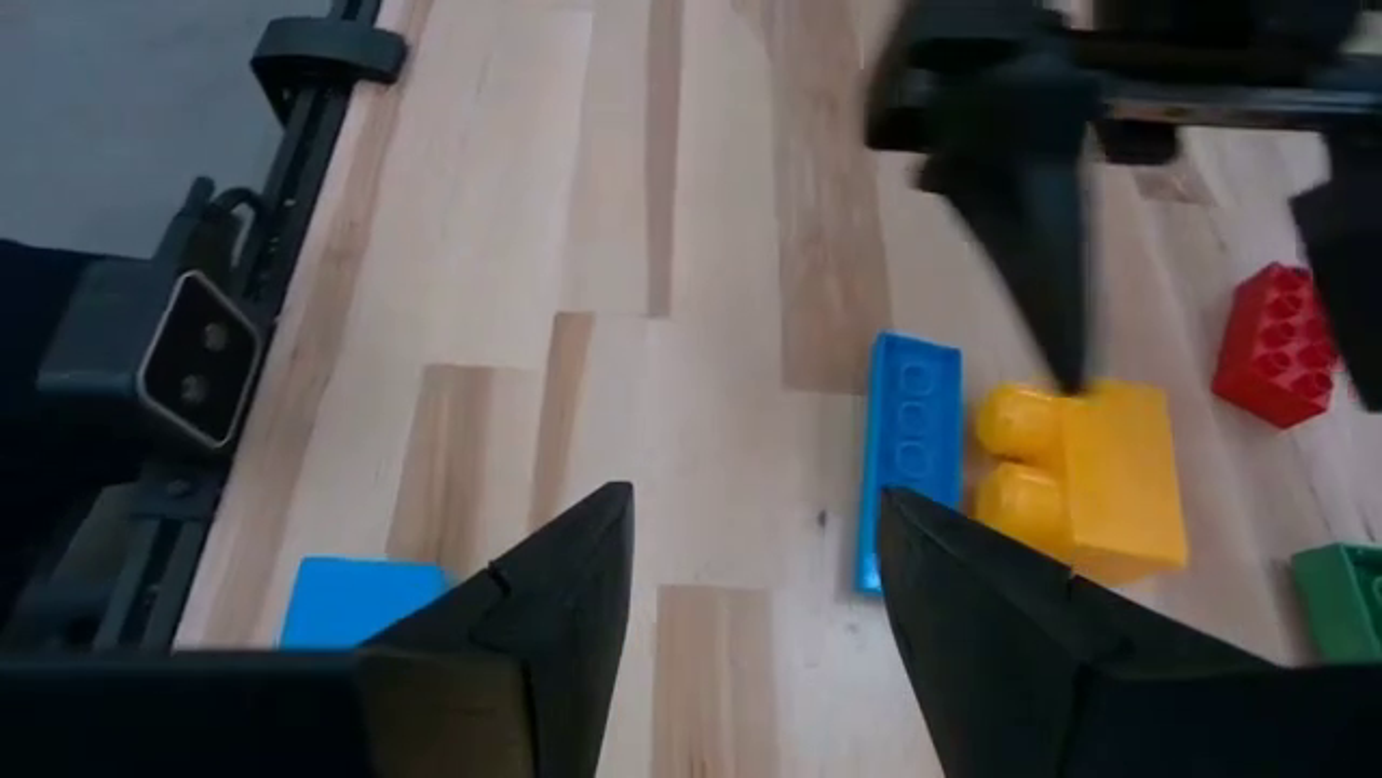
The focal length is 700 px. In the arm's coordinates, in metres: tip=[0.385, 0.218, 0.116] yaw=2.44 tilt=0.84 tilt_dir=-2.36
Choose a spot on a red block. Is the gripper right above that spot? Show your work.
Red block: pixel (1279, 357)
Where the gripper would land: (686, 635)
Gap right in the image ≈ 0.233 m
Gap up in the image ≈ 0.105 m
Image right, in the arm's axes = (cos(yaw), sin(yaw)) = (cos(2.44), sin(2.44)) = (-0.764, 0.645)
Image up, in the arm's axes = (-sin(yaw), cos(yaw)) = (-0.645, -0.764)
Move = gap right × image right + gap up × image up = 0.233 × (-0.764, 0.645) + 0.105 × (-0.645, -0.764) = (-0.246, 0.070) m
New position = tip + move = (0.385, 0.218) + (-0.246, 0.070) = (0.139, 0.288) m
Distance to move = √((-0.246)² + 0.070²) = 0.256 m
Lined up (within 0.02 m)? 0.256 ≥ 0.02, so no
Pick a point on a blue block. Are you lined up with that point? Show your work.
Blue block: pixel (914, 444)
Where the gripper would land: (686, 635)
Gap right in the image ≈ 0.079 m
Gap up in the image ≈ 0.064 m
Image right, in the arm's axes = (cos(yaw), sin(yaw)) = (cos(2.44), sin(2.44)) = (-0.764, 0.645)
Image up, in the arm's axes = (-sin(yaw), cos(yaw)) = (-0.645, -0.764)
Move = gap right × image right + gap up × image up = 0.079 × (-0.764, 0.645) + 0.064 × (-0.645, -0.764) = (-0.102, 0.002) m
New position = tip + move = (0.385, 0.218) + (-0.102, 0.002) = (0.283, 0.220) m
Distance to move = √((-0.102)² + 0.002²) = 0.102 m
Lined up (within 0.02 m)? 0.102 ≥ 0.02, so no
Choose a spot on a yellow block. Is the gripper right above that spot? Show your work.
Yellow block: pixel (1082, 493)
Where the gripper would land: (686, 635)
Gap right in the image ≈ 0.126 m
Gap up in the image ≈ 0.041 m
Image right, in the arm's axes = (cos(yaw), sin(yaw)) = (cos(2.44), sin(2.44)) = (-0.764, 0.645)
Image up, in the arm's axes = (-sin(yaw), cos(yaw)) = (-0.645, -0.764)
Move = gap right × image right + gap up × image up = 0.126 × (-0.764, 0.645) + 0.041 × (-0.645, -0.764) = (-0.123, 0.050) m
New position = tip + move = (0.385, 0.218) + (-0.123, 0.050) = (0.262, 0.268) m
Distance to move = √((-0.123)² + 0.050²) = 0.133 m
Lined up (within 0.02 m)? 0.133 ≥ 0.02, so no
